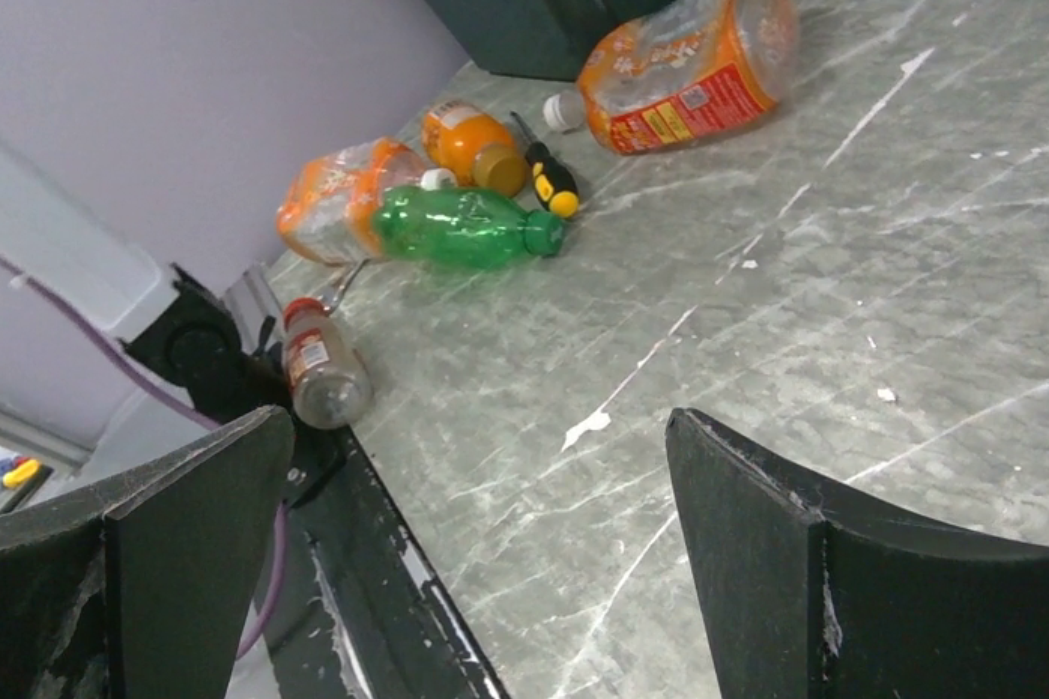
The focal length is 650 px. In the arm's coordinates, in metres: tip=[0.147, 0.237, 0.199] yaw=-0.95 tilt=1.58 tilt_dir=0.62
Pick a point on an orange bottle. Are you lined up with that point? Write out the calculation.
Orange bottle: pixel (468, 140)
Going straight down, the gripper lands at: (746, 638)
Gap right in the picture ~ -0.121 m
Gap up in the picture ~ 0.399 m
Picture right, in the arm's axes = (cos(yaw), sin(yaw)) = (cos(-0.95), sin(-0.95)) = (0.582, -0.813)
Picture up, in the arm's axes = (-sin(yaw), cos(yaw)) = (0.813, 0.582)
Move = gap right * picture right + gap up * picture up = -0.121 * (0.582, -0.813) + 0.399 * (0.813, 0.582) = (0.254, 0.331) m
Target = tip + move = (0.147, 0.237) + (0.254, 0.331) = (0.401, 0.568) m
Length of the move = sqrt(0.254**2 + 0.331**2) = 0.417 m
Lined up (within 0.02 m)? 0.417 >= 0.02, so no
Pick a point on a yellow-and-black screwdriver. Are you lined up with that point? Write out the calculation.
Yellow-and-black screwdriver: pixel (552, 178)
Going straight down, the gripper lands at: (746, 638)
Gap right in the picture ~ -0.059 m
Gap up in the picture ~ 0.329 m
Picture right, in the arm's axes = (cos(yaw), sin(yaw)) = (cos(-0.95), sin(-0.95)) = (0.582, -0.813)
Picture up, in the arm's axes = (-sin(yaw), cos(yaw)) = (0.813, 0.582)
Move = gap right * picture right + gap up * picture up = -0.059 * (0.582, -0.813) + 0.329 * (0.813, 0.582) = (0.233, 0.239) m
Target = tip + move = (0.147, 0.237) + (0.233, 0.239) = (0.380, 0.476) m
Length of the move = sqrt(0.233**2 + 0.239**2) = 0.334 m
Lined up (within 0.02 m)? 0.334 >= 0.02, so no
